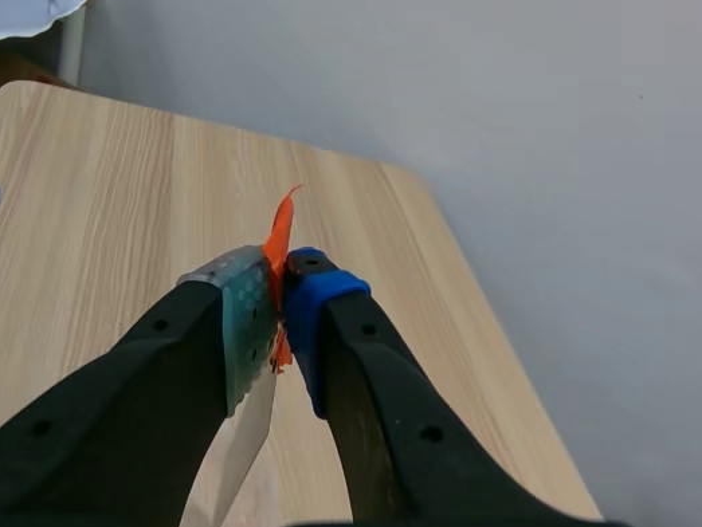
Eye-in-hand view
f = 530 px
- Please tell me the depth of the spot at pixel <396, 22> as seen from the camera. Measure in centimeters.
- 77.6 cm
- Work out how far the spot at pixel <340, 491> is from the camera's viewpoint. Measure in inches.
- 16.5 in
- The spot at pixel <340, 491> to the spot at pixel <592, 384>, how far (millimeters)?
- 731 mm
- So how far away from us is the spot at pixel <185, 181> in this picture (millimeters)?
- 619 mm
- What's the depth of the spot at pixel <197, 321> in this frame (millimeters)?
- 88 mm
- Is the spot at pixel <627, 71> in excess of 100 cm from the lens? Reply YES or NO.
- NO
